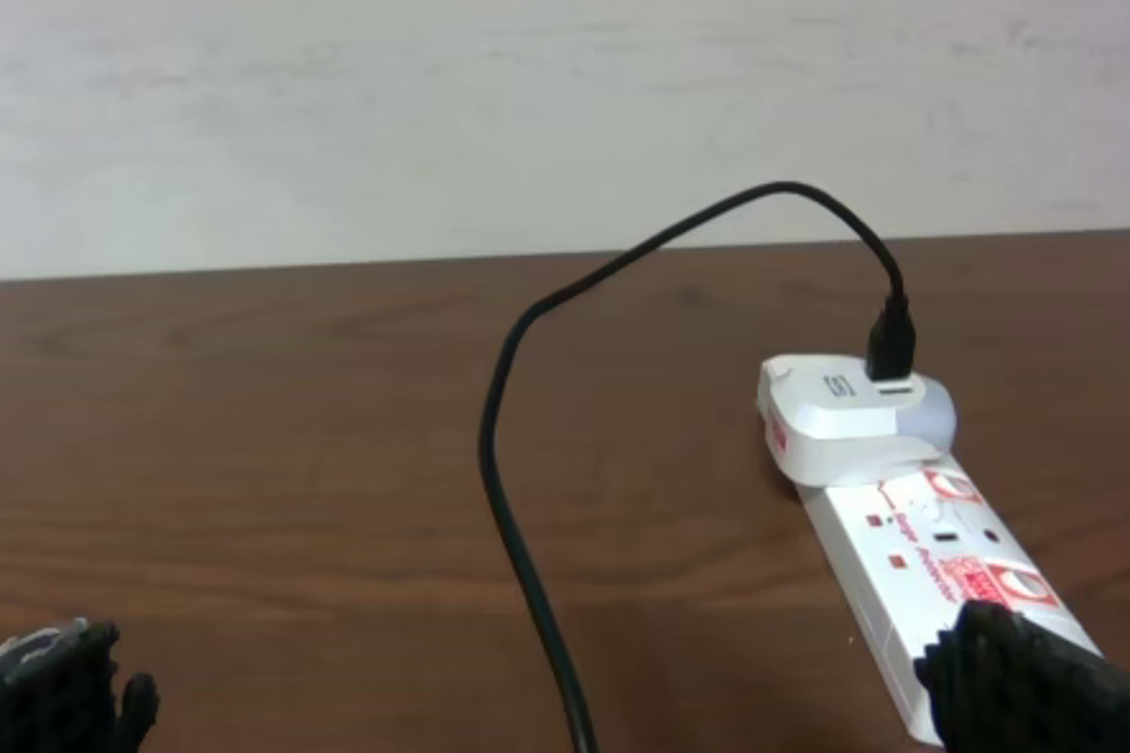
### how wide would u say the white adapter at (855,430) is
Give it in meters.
Roughly 0.073 meters.

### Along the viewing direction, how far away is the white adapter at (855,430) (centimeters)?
About 32.4 centimeters.

